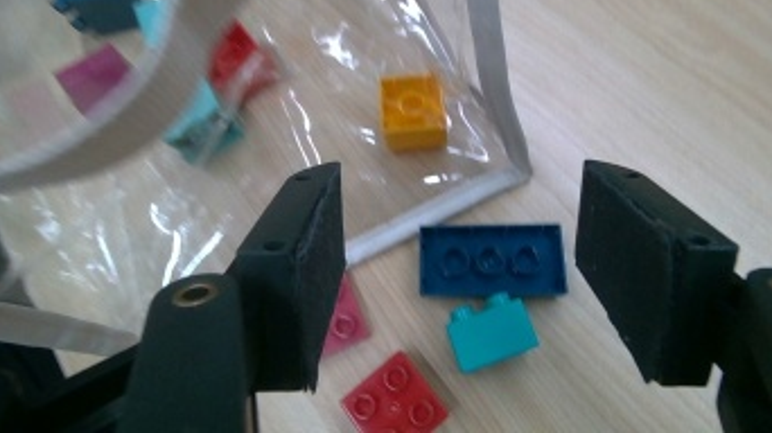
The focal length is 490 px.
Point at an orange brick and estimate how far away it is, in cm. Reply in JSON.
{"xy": [414, 111], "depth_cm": 23.7}
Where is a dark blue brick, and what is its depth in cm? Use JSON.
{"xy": [495, 260], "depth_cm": 22.0}
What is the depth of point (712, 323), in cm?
7.1
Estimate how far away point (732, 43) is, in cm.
26.7
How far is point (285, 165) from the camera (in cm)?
25.5
